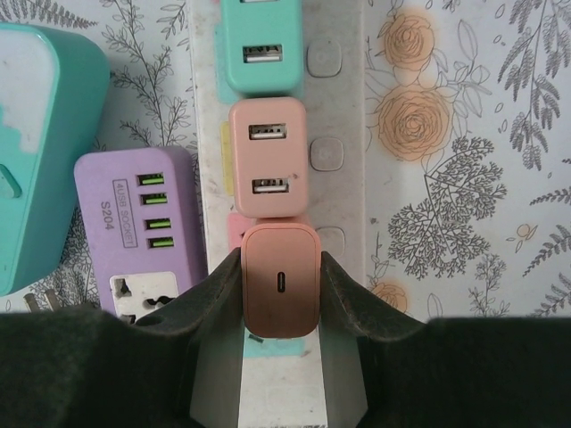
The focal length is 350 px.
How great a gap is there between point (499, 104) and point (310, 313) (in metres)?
0.15

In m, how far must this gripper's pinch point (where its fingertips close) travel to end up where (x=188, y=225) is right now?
0.06

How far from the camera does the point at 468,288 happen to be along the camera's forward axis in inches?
8.23

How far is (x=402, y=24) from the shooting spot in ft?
0.59

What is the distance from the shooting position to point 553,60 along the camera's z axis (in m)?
0.18

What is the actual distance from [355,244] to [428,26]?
0.12m

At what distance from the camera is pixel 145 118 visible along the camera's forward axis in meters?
0.19

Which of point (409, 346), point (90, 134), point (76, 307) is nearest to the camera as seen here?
point (409, 346)

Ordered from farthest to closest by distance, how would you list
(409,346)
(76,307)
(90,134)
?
1. (76,307)
2. (90,134)
3. (409,346)

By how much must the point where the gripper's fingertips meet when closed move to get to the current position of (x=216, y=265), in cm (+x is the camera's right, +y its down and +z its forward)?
(-3.3, 0.7, 2.3)

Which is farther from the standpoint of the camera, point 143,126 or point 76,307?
point 76,307

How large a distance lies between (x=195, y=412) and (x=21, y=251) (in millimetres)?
148

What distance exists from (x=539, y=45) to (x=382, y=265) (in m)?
0.14

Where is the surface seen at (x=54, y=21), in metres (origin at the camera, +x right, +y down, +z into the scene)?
(-0.121, -0.099, 0.180)

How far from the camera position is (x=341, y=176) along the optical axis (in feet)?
0.55

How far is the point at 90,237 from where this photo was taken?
0.17 m

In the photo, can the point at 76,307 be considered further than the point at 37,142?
Yes

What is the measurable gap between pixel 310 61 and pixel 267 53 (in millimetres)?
50

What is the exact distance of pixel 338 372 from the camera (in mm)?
94

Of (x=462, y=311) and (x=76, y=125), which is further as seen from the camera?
(x=462, y=311)

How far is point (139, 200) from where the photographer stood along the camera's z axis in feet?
0.55

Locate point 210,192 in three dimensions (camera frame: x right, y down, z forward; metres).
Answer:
(-0.036, -0.010, 0.166)

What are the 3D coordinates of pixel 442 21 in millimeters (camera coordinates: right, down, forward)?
(80, -99, 180)

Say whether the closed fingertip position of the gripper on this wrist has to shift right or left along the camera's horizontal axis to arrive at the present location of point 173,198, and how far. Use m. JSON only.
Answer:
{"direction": "left", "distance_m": 0.053}

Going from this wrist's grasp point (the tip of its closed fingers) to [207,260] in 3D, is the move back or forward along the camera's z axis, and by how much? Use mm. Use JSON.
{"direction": "forward", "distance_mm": 40}

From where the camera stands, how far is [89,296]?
210 mm

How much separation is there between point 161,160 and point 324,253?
0.09 m
